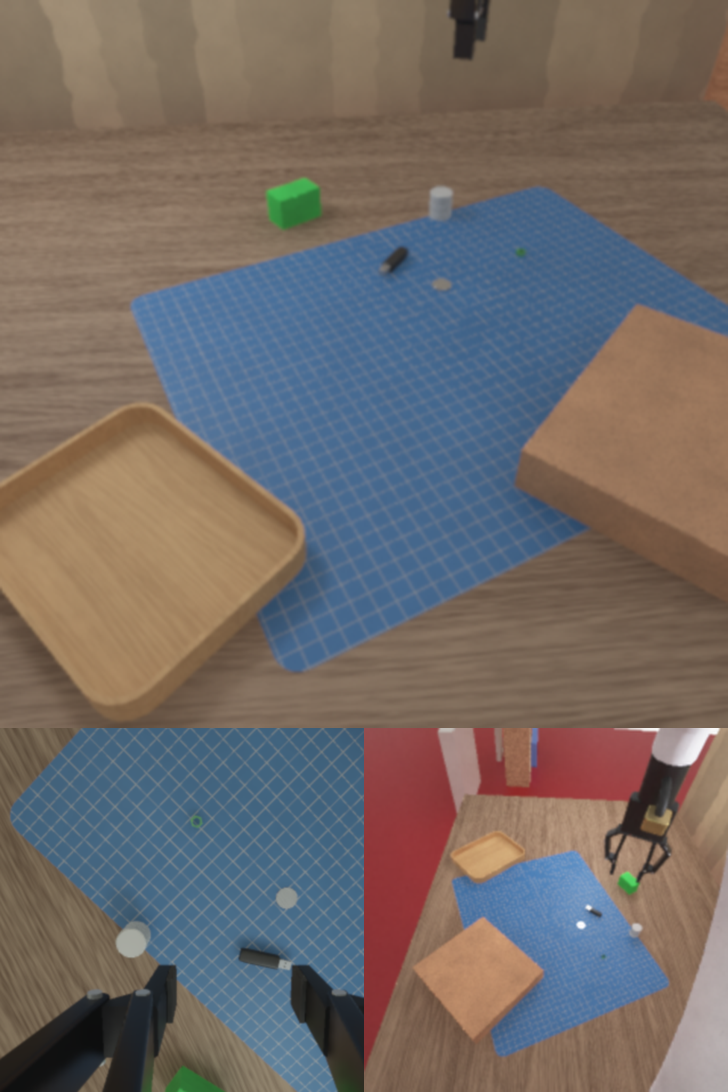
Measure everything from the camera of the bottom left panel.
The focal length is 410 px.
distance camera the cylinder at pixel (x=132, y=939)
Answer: Approximately 358 millimetres.
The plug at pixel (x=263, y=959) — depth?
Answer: Approximately 374 millimetres.
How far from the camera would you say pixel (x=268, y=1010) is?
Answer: Approximately 396 millimetres.
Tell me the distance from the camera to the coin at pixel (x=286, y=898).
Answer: Approximately 373 millimetres.
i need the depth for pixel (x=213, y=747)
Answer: Approximately 355 millimetres.
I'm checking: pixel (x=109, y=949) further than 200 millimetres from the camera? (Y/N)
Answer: Y.
